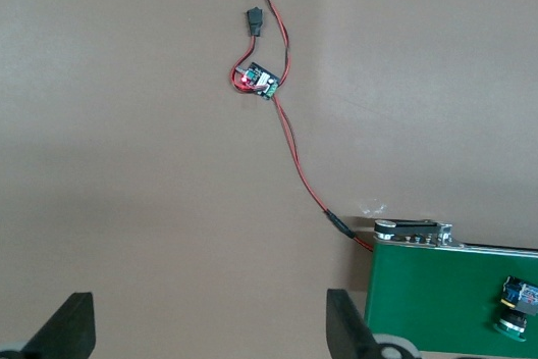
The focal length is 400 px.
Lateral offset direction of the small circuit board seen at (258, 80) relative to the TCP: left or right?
right
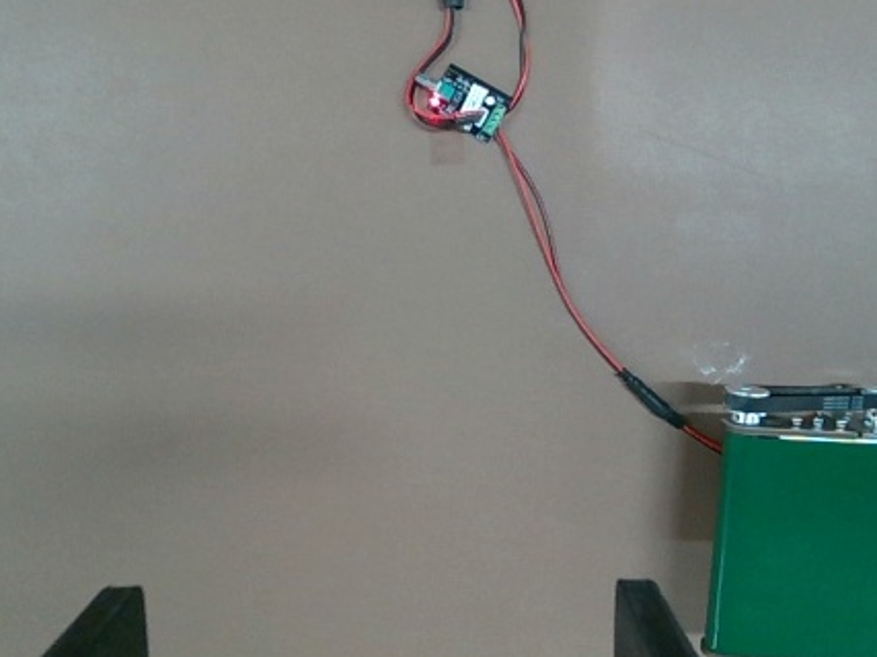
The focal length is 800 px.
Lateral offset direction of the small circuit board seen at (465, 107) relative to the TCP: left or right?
right
